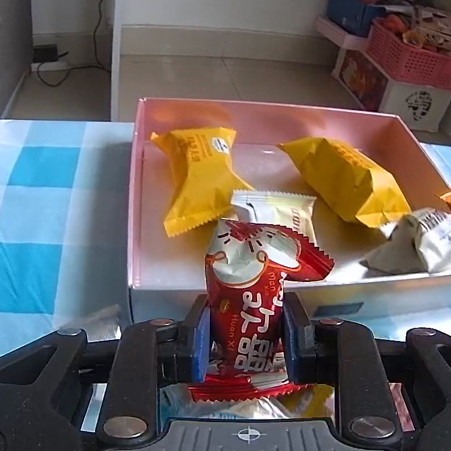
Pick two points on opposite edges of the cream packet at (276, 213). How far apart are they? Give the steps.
Real size ≈ 5.8 cm
Opposite edges: (231, 205), (311, 219)
Size in the image = √((311 − 231)² + (219 − 205)²) = 81 px
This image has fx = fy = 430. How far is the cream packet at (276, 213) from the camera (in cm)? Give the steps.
Distance = focal length × real size / size in the image = 430 × 5.8 / 81 = 30.8 cm
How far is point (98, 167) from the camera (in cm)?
34.0
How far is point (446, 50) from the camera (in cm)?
99.0
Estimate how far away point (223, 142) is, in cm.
32.5
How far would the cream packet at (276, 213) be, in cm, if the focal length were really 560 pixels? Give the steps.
Distance = focal length × real size / size in the image = 560 × 5.8 / 81 = 40.1 cm
